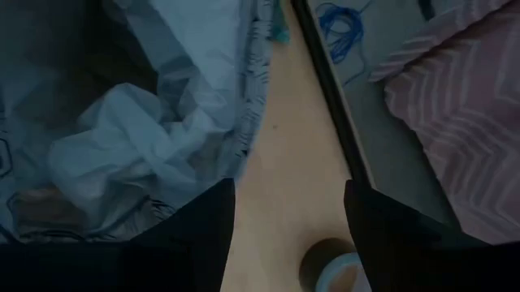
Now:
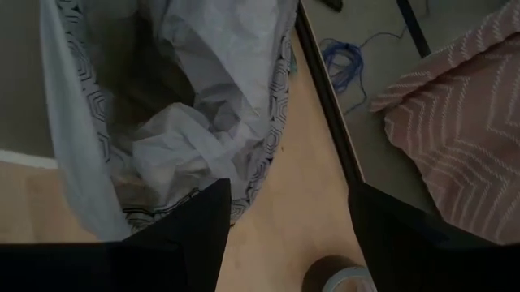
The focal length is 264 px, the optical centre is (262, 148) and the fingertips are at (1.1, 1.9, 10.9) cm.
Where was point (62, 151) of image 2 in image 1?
out of view
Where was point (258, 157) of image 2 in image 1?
[230, 150]
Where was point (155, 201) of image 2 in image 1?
[84, 222]
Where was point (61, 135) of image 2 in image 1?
out of view
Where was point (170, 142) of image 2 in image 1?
[102, 140]
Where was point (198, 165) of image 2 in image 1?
[141, 171]
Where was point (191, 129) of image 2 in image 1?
[134, 120]
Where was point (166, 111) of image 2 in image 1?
[105, 96]
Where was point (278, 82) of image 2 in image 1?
[253, 52]
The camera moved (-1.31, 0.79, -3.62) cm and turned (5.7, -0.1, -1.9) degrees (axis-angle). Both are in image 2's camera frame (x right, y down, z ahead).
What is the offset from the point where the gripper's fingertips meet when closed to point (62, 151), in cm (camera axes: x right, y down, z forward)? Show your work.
Match in image 1: out of view, so can't triangulate
Depth ≈ 10.6 cm
Right of the camera ≈ -8.2 cm
Down from the camera ≈ 0.1 cm
From the fingertips = (right, down, depth) − fingertips = (-8.2, 0.1, 10.6) − (1.1, 1.9, 10.9) = (-9.3, -1.8, -0.3) cm
Between the fingers? no
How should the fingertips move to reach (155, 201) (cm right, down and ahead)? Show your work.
Match in image 1: (84, 222)
Lens distortion: small
Without the rotation = (84, 222) rotated by (-5.7, 0.1, 1.9) degrees = (76, 245)
Disparity in x = 76 − 155 = -79 px
Pixels from centre = 76 − 262 = -186 px
Depth = (focal length × move right − pixels from centre × move ahead) / disparity = (264 × (-1.31) − (-186) × (-3.62)) / (-79) = (-345.84 − 673.32) / (-79) = -1019.16 / (-79) = 12.9 cm
Right of the camera = (x − centre x) × depth / focal length = (155 − 262) × 12.9 / 264 = -5.2 cm
Down from the camera = (y − centre y) × depth / focal length = (201 − 148) × 12.9 / 264 = 2.6 cm
From the fingertips = (right, down, depth) − fingertips = (-5.2, 2.6, 12.9) − (1.1, 1.9, 10.9) = (-6.3, 0.7, 2.0) cm
Between the fingers? no
